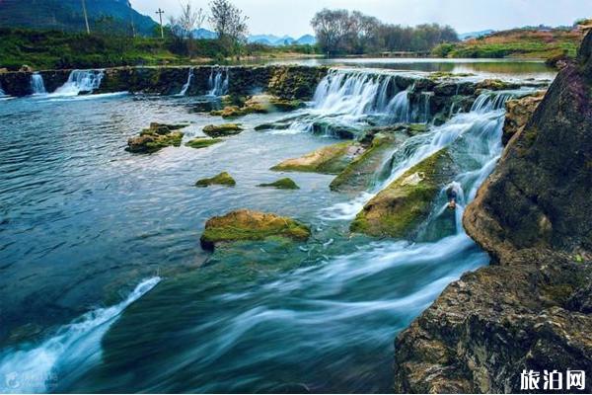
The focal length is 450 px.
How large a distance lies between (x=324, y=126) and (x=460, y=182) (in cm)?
1252

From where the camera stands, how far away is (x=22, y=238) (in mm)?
10508

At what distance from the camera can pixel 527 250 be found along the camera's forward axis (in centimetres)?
509

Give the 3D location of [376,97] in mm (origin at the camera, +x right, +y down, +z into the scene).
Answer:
(4663, -5807, 25875)

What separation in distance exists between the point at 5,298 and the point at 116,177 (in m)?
8.15

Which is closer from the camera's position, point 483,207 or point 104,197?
point 483,207

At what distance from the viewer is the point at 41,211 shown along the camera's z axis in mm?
12352

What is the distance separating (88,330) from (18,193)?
373 inches

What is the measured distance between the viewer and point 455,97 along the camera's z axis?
65.1 feet

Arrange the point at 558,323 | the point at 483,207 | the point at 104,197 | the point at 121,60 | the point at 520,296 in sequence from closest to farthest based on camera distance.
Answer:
the point at 558,323 < the point at 520,296 < the point at 483,207 < the point at 104,197 < the point at 121,60

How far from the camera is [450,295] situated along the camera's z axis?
4418 mm

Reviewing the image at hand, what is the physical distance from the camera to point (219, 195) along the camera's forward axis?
13.3m

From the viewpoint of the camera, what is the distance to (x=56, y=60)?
6400cm

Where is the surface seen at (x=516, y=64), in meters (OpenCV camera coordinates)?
(19.69, -11.85, 39.84)

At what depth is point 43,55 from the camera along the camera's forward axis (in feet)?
217

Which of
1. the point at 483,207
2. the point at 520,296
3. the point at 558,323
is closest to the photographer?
the point at 558,323

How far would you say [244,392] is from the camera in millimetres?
5078

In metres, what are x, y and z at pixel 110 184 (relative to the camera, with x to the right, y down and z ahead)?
(-6.14, -0.44, 14.73)

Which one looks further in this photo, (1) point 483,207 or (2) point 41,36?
(2) point 41,36

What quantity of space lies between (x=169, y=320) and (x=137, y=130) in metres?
20.2

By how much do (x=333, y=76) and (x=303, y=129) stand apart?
11455 millimetres

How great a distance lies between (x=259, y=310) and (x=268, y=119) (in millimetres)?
20634

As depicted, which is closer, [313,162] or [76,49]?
[313,162]
